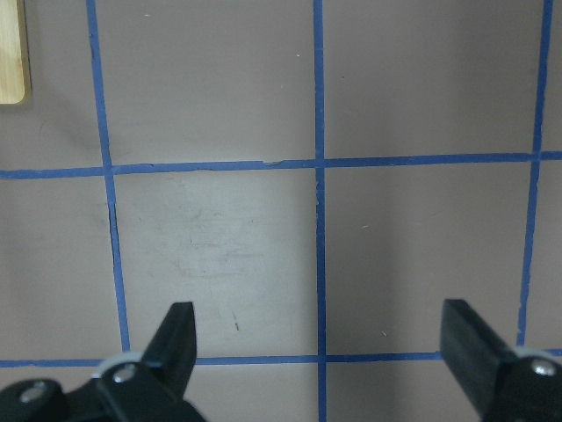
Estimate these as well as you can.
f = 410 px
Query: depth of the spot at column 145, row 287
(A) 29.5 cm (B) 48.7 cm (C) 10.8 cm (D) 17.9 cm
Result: (B) 48.7 cm
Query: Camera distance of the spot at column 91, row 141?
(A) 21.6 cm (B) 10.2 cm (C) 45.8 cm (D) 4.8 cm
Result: (C) 45.8 cm
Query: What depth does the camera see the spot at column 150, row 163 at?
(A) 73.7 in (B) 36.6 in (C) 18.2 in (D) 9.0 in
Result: (C) 18.2 in
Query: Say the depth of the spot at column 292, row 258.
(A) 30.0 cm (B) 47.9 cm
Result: (B) 47.9 cm
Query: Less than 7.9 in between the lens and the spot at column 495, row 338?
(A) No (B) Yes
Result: (B) Yes
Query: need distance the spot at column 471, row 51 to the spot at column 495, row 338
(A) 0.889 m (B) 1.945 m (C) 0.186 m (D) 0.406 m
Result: (D) 0.406 m
